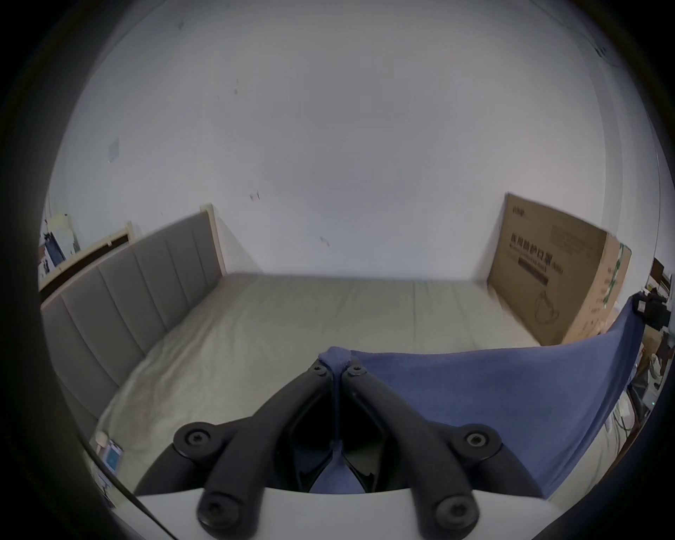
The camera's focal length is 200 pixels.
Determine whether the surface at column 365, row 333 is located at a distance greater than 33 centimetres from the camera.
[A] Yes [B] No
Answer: [A] Yes
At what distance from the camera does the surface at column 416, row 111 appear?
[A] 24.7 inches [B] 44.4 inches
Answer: [A] 24.7 inches
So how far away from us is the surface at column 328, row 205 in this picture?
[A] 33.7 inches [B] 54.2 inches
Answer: [A] 33.7 inches
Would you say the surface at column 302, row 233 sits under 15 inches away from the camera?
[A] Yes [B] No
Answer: [B] No
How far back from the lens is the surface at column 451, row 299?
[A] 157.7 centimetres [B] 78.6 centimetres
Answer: [B] 78.6 centimetres
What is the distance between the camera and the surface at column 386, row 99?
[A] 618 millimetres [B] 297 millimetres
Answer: [A] 618 millimetres
